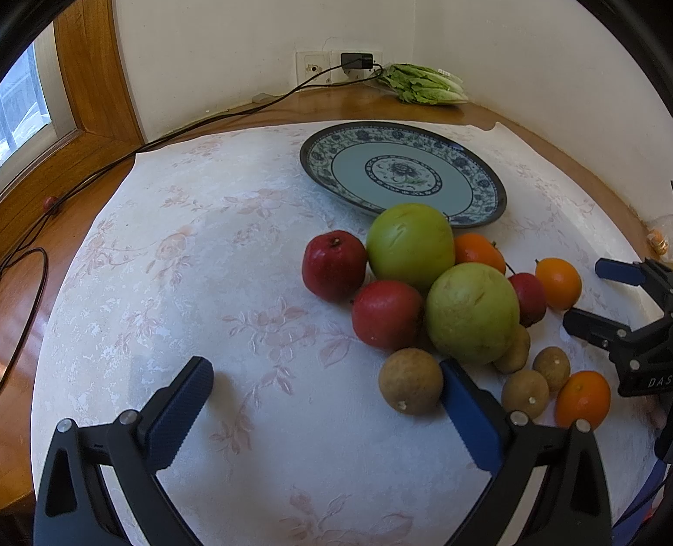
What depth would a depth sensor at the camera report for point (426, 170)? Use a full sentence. Judging by eye, point (426, 170) is 8.8 in from the camera.
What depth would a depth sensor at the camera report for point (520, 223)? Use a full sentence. Relative to the camera, point (520, 223) sits at a depth of 7.5 in.
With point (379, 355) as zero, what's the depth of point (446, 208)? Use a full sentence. The difference in camera distance, point (446, 208) minus point (379, 355), is 2.7 in.
